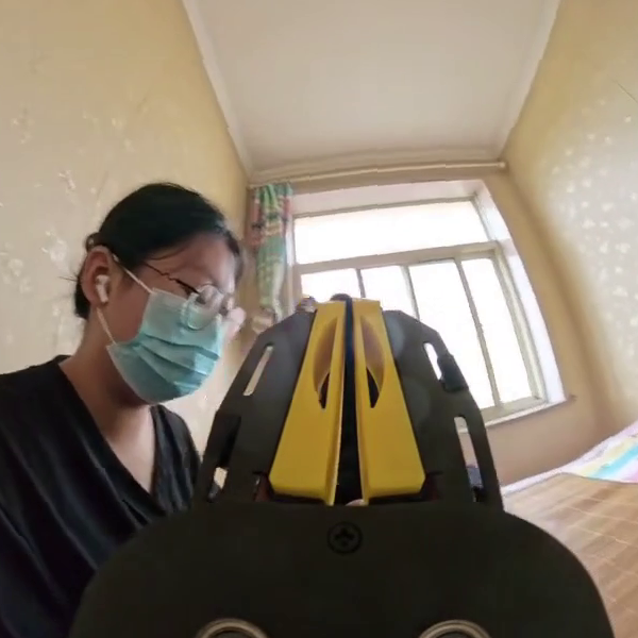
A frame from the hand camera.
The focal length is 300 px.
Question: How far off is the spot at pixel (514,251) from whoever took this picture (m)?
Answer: The spot at pixel (514,251) sits about 2.35 meters away.

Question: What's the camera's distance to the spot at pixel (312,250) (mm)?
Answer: Its depth is about 2882 millimeters.

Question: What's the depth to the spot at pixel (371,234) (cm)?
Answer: Somewhere near 286 centimeters.

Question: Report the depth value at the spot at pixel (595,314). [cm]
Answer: The depth is 174 centimeters.

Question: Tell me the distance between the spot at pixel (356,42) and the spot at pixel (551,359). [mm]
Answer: About 2927 millimeters apart.

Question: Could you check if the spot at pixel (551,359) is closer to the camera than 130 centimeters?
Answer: No

